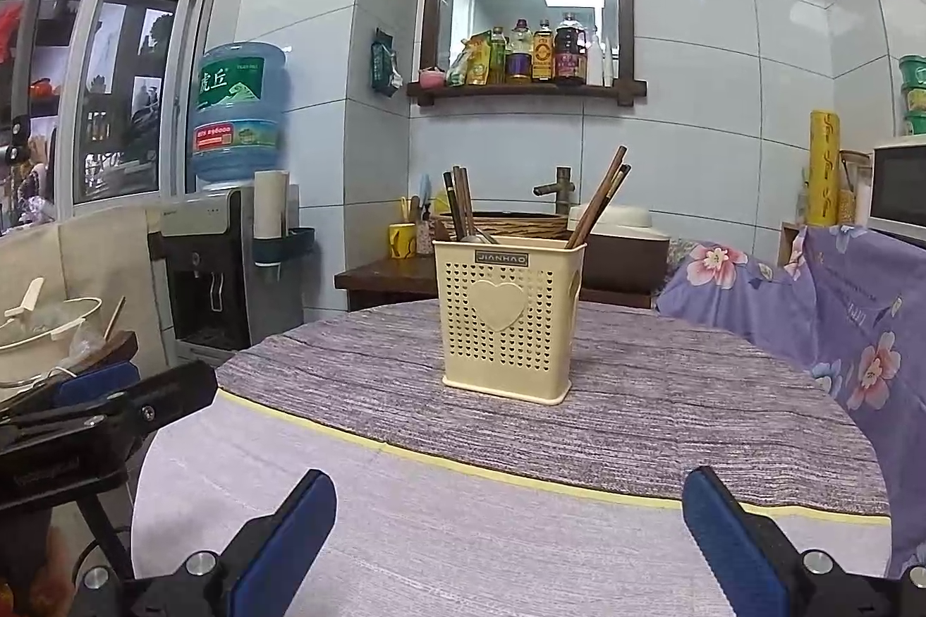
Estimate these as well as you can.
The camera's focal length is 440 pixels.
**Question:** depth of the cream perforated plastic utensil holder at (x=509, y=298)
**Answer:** approx. 0.403 metres

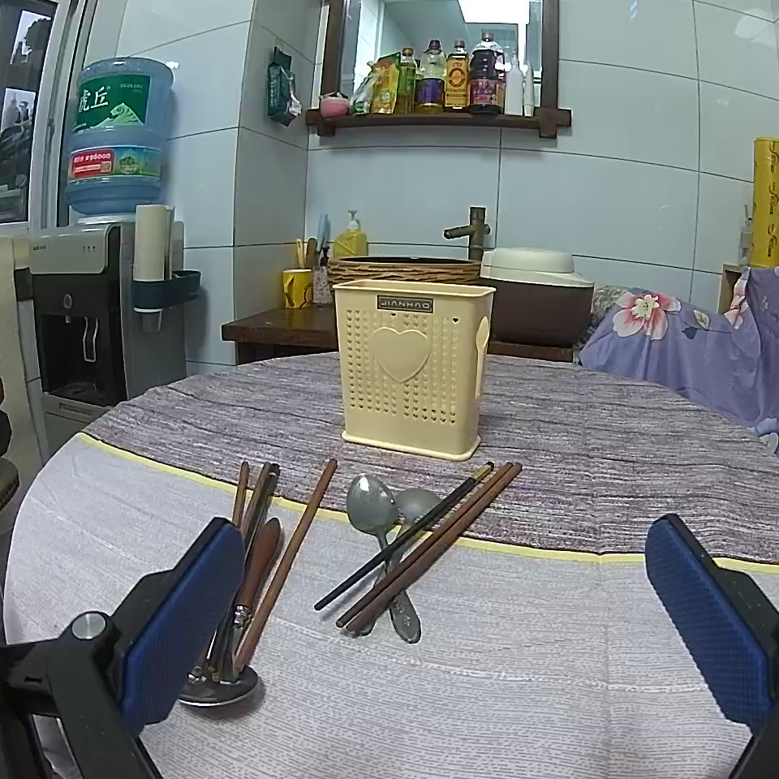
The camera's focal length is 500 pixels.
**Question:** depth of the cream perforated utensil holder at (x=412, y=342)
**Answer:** approx. 0.439 metres

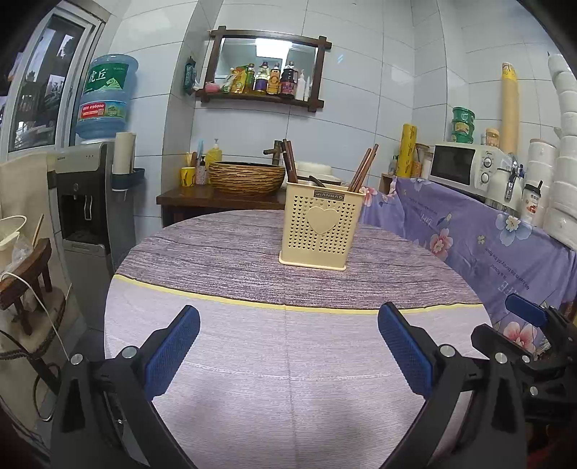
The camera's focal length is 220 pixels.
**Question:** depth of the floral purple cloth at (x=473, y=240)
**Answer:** approx. 0.628 metres

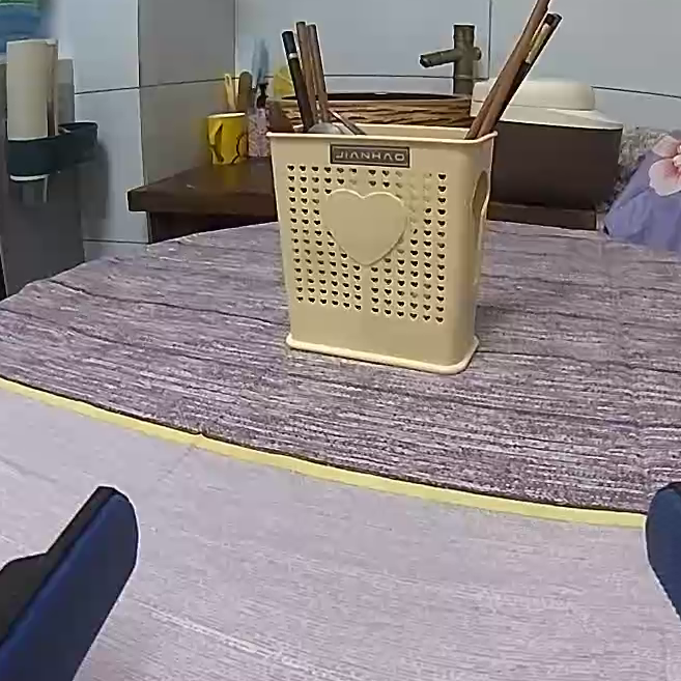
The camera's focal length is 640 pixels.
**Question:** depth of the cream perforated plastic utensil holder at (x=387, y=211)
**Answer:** approx. 0.392 metres

